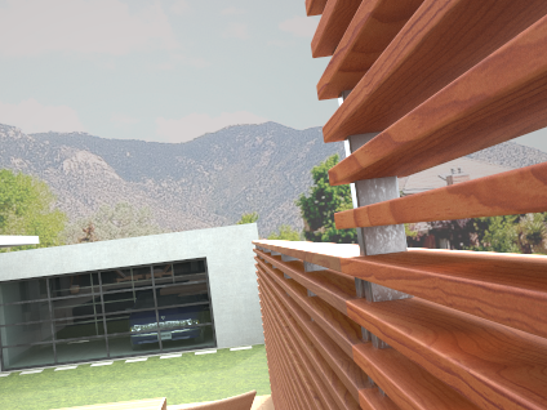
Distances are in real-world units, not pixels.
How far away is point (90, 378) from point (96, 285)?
409cm

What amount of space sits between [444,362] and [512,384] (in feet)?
0.81

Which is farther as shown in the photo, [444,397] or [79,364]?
[79,364]

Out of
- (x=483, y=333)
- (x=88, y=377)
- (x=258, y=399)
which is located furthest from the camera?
(x=88, y=377)

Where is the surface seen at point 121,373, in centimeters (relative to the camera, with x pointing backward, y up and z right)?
(-2359, -345, -313)

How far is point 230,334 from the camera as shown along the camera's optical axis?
26876mm

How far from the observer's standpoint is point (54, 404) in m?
19.5

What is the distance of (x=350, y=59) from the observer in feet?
5.81

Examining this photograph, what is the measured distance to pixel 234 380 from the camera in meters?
20.1

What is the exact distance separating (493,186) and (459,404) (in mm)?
614

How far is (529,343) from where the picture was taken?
126cm

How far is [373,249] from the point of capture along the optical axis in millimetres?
2163

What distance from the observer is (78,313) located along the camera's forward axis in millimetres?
26907

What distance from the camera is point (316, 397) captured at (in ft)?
13.2

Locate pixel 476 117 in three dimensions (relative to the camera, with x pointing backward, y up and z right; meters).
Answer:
(-1.02, 0.08, 0.18)

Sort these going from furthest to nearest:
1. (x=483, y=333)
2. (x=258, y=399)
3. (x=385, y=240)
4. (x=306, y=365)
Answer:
(x=258, y=399) → (x=306, y=365) → (x=385, y=240) → (x=483, y=333)

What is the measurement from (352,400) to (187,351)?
961 inches

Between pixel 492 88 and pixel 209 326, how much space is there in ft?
86.5

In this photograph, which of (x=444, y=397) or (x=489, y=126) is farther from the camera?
(x=444, y=397)

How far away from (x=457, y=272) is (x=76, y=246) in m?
26.1

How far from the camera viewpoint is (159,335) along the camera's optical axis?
26.9 m

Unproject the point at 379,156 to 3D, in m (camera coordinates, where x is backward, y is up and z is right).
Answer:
(-1.50, 0.06, 0.14)
